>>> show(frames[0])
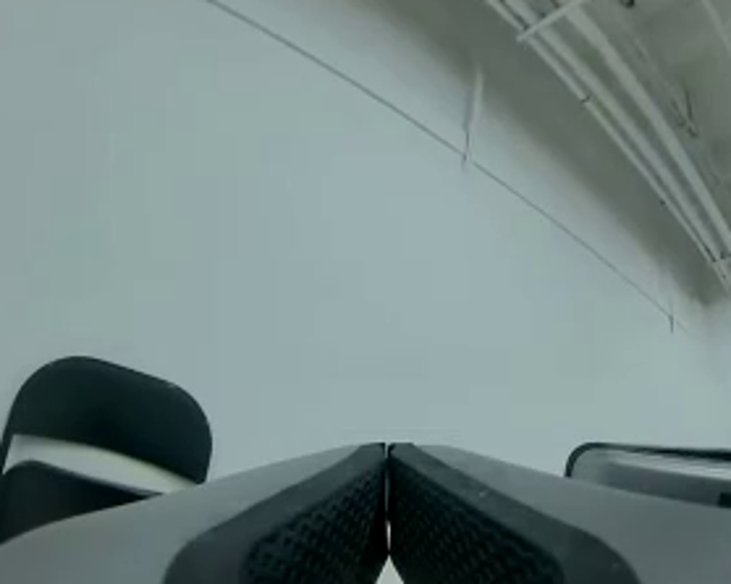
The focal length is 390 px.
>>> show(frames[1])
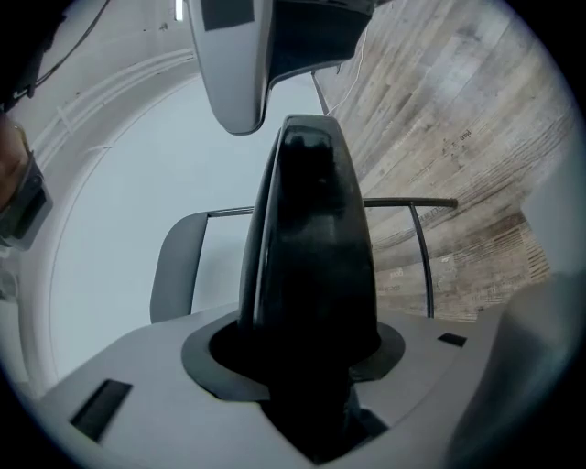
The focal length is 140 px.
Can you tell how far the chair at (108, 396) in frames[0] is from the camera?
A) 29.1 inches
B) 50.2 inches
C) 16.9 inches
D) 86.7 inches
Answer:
A
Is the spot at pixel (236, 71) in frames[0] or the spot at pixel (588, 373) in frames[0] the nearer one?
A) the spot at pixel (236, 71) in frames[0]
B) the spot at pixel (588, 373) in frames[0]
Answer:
A
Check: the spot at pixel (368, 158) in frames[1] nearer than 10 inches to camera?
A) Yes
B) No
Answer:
B
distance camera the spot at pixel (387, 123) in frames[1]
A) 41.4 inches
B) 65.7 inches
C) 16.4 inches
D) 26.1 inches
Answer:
C
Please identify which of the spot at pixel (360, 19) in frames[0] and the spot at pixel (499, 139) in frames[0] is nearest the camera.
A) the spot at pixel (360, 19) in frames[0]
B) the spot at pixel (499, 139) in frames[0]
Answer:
A
